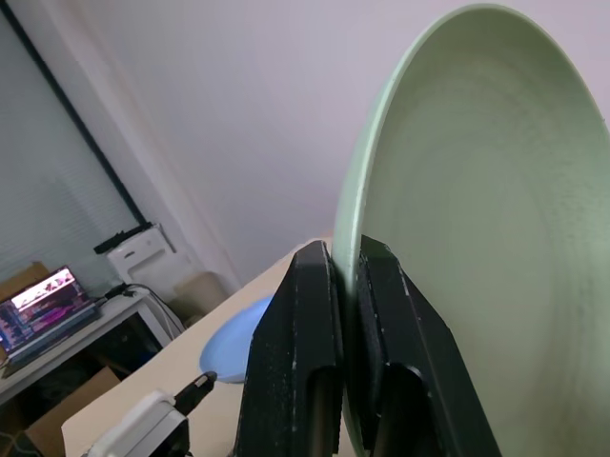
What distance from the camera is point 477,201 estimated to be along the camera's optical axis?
0.148 meters

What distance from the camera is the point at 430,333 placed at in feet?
0.211

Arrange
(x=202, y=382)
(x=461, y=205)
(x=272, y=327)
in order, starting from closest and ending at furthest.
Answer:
(x=272, y=327) → (x=461, y=205) → (x=202, y=382)

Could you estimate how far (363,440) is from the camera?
0.225ft

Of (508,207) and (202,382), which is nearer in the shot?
(508,207)

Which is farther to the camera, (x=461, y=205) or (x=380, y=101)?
(x=461, y=205)

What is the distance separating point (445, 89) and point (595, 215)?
110mm

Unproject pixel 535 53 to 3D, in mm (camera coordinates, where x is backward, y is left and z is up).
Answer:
(-145, -92, 68)

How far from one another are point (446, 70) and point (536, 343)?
0.124 metres

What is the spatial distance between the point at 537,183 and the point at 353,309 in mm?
144

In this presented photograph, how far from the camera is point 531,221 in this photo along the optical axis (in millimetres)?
171

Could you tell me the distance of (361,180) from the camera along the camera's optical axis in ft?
0.260

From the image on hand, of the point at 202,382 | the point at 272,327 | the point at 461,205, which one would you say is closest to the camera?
the point at 272,327

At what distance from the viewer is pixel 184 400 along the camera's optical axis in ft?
0.920

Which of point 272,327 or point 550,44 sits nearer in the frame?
point 272,327

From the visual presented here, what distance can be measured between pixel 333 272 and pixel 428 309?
0.019 m

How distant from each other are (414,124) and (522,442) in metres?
0.129

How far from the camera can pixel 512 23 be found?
0.128m

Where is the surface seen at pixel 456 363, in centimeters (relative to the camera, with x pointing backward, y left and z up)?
(-6.2, -2.6, -2.2)

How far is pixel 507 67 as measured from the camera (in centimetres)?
14.5

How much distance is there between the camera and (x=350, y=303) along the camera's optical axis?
0.075 m

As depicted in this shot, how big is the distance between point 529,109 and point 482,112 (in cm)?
3.1

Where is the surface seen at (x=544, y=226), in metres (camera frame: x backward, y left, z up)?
(-0.176, -0.116, 0.001)
